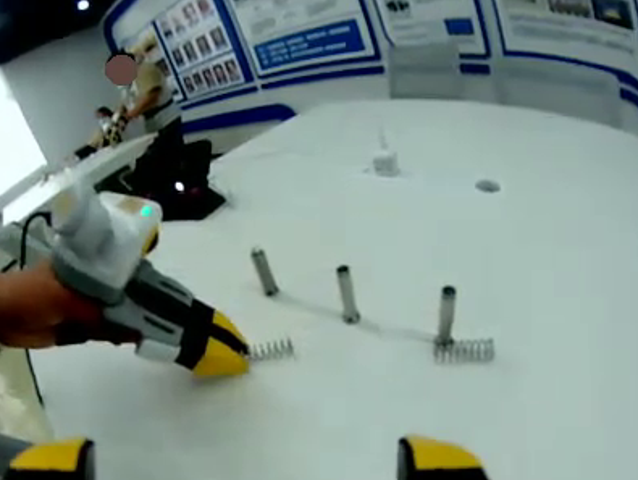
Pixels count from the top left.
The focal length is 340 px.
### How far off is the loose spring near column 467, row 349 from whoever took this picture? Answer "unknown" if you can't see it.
24.9 cm

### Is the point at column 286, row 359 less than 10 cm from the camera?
no

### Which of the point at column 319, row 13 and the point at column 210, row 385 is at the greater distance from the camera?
the point at column 319, row 13

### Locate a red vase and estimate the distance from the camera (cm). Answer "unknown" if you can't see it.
unknown

